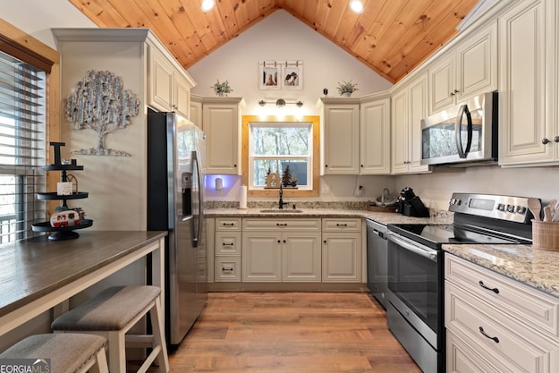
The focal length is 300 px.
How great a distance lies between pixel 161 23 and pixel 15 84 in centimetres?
156

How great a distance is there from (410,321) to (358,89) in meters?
2.91

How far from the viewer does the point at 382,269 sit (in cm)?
280

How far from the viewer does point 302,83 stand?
3.94m

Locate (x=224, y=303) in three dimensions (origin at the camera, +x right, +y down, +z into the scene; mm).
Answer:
(-567, 1198, 3025)

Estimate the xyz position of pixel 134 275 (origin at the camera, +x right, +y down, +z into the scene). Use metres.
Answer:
(-1.00, 0.61, 2.05)

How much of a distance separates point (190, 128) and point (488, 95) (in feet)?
6.94

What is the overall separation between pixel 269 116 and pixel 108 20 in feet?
6.57

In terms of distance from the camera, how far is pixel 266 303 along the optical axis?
3.02 metres

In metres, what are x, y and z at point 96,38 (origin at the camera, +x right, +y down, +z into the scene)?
(-1.30, -1.05, 2.10)

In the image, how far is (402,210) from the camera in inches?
129

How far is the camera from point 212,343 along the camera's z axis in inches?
89.9

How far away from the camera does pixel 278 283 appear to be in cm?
332

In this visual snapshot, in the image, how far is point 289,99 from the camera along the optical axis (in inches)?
156

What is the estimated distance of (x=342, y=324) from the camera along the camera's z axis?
8.50 ft

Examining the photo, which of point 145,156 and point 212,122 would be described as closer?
point 145,156

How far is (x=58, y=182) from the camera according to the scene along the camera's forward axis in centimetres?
196

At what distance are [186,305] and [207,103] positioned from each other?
231cm

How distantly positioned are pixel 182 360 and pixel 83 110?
1894mm

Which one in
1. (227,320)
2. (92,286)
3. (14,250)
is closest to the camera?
(14,250)

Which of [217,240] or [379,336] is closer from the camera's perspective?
[379,336]

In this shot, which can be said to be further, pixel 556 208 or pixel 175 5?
pixel 175 5

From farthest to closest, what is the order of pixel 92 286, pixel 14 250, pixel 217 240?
1. pixel 217 240
2. pixel 92 286
3. pixel 14 250
